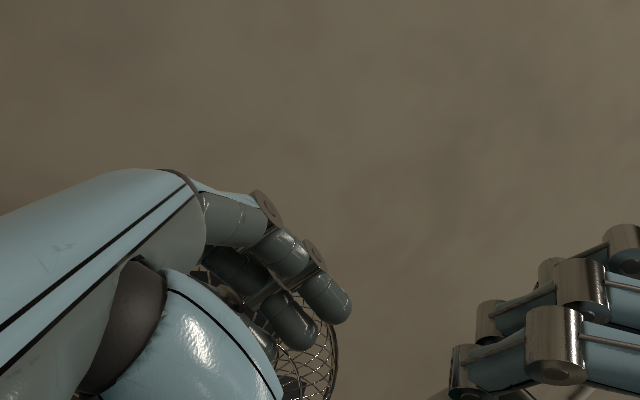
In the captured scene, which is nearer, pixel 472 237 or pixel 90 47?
pixel 90 47

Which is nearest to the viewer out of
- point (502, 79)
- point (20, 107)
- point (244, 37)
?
point (20, 107)

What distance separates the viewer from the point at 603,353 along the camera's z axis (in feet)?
0.552

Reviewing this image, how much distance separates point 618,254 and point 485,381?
0.205ft

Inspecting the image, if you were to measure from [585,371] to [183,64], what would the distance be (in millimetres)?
516

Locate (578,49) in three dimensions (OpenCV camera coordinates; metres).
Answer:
(0.359, -0.209, 0.821)

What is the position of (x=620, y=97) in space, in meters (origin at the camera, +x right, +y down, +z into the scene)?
(0.460, -0.157, 0.903)

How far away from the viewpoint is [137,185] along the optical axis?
0.128 meters

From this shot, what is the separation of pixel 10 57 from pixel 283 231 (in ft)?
1.424

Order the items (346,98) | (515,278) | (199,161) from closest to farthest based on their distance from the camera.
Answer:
(199,161)
(346,98)
(515,278)

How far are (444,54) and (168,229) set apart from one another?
0.658 meters

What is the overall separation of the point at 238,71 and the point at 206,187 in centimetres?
47.5

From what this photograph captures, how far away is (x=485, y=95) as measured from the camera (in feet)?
2.580

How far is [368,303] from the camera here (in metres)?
0.871

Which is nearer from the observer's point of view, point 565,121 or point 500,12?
point 500,12

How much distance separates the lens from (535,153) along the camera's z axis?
0.878 metres

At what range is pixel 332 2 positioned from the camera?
2.088 ft

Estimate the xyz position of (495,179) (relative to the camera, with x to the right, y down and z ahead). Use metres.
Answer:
(0.258, -0.030, 0.867)

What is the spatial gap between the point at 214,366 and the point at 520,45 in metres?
0.762

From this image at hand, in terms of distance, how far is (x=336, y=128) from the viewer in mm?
710

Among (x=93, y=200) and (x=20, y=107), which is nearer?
(x=93, y=200)

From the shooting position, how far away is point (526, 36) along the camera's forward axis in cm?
77.1

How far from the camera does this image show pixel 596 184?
97.4cm
